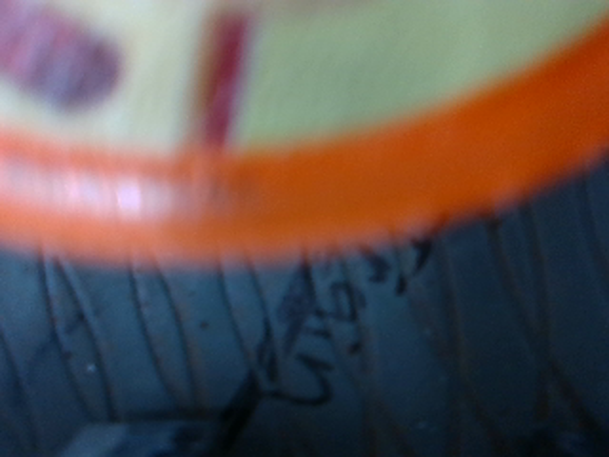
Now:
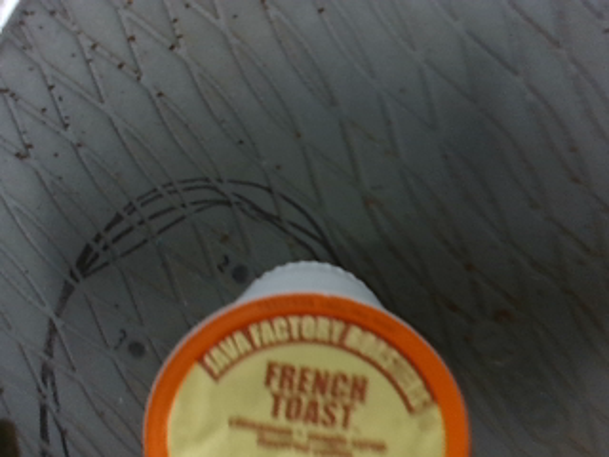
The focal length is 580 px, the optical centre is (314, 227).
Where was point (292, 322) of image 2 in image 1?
moved
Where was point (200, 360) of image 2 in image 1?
moved
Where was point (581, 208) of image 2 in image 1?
out of view
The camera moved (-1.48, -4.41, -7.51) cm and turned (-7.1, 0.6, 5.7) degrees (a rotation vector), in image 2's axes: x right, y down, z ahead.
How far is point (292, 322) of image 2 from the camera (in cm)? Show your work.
Same point in image 1: it moved, so can't triangulate
Estimated depth ≈ 8.6 cm
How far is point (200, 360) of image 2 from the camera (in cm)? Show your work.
Same point in image 1: it moved, so can't triangulate
Estimated depth ≈ 8.7 cm
